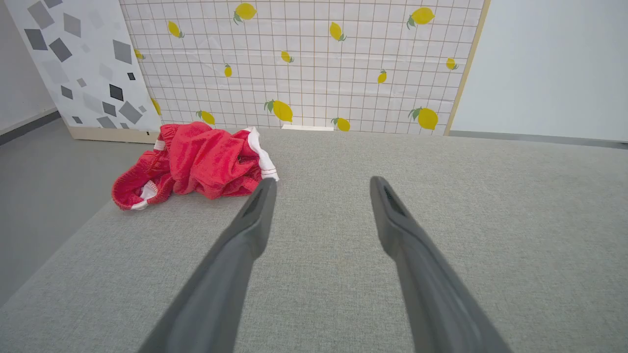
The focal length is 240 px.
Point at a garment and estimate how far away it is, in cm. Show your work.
Position in the image: (206, 161)
Edges: (128, 170), (265, 151)
Apparent size = √((265 − 128)² + (170 − 151)²) = 138 px
True size ≈ 17.4 cm
Distance = focal length × true size / apparent size = 240 × 17.4 / 138 = 30.3 cm
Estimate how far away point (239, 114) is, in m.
1.03
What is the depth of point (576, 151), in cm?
43.0
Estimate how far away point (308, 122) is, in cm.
101.3
